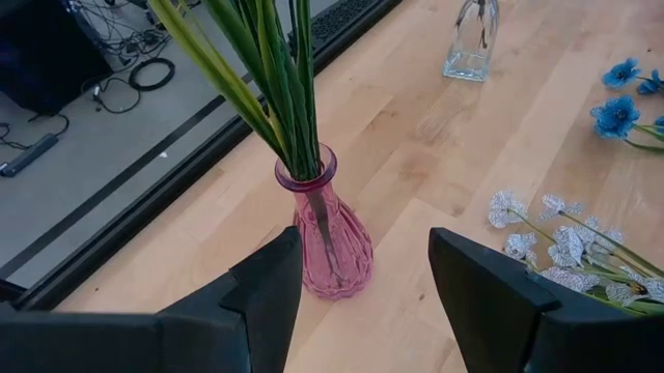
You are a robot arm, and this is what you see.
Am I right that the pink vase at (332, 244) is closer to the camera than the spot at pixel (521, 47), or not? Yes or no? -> Yes.
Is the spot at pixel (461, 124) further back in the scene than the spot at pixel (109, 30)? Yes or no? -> No.
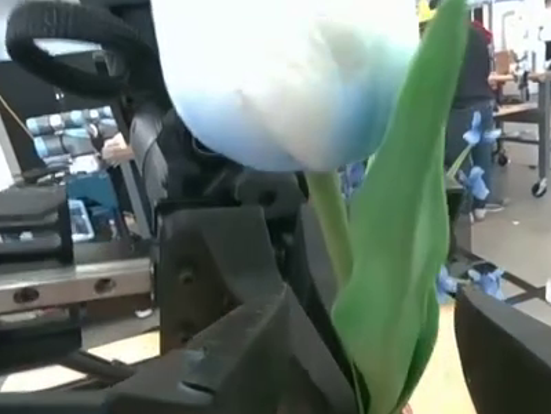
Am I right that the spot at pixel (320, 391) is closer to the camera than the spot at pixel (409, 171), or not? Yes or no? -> No.
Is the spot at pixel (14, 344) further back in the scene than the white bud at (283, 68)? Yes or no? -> Yes.
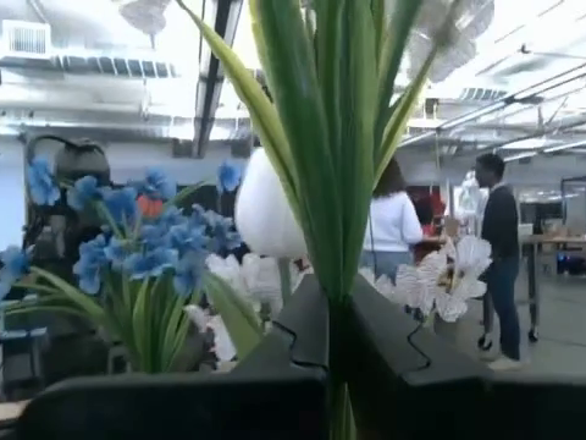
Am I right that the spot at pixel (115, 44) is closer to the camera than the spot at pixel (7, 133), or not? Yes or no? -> Yes.
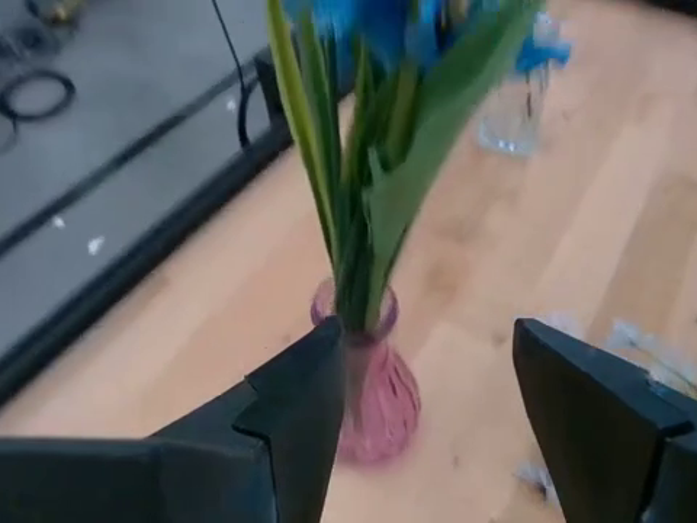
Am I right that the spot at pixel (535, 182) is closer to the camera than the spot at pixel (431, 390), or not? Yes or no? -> No.
